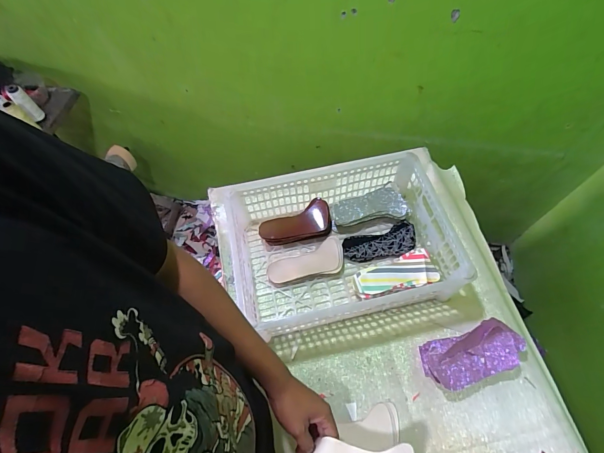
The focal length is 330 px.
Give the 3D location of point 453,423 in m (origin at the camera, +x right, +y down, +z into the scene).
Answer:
(0.279, 0.363, 0.604)

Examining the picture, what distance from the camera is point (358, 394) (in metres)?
0.636

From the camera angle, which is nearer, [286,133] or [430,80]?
[430,80]

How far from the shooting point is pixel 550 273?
3.920 feet

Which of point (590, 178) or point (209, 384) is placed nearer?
point (209, 384)

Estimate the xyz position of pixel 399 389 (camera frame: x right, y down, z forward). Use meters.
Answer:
(0.189, 0.316, 0.635)

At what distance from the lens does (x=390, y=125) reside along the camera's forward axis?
102.9cm

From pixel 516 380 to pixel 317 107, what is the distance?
34.61 inches

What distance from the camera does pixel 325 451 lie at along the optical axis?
0.496 meters

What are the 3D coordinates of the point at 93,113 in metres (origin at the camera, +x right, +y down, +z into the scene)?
(-0.788, -0.427, 1.238)

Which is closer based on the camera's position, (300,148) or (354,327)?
(354,327)

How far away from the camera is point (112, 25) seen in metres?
0.943

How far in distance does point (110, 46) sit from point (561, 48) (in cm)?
119.9

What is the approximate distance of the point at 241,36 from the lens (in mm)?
944

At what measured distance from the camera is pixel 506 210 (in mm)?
1278

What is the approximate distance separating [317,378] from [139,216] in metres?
0.481

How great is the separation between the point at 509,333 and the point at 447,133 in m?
0.621

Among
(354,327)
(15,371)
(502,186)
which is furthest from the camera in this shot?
(502,186)

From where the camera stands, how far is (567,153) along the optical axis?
972mm

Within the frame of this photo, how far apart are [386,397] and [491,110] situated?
2.612ft

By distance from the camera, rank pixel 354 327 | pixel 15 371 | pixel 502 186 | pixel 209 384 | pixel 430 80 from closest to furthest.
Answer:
pixel 15 371 < pixel 209 384 < pixel 354 327 < pixel 430 80 < pixel 502 186

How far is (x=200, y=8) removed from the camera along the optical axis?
0.888 m

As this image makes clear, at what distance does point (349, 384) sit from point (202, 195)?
1203 millimetres
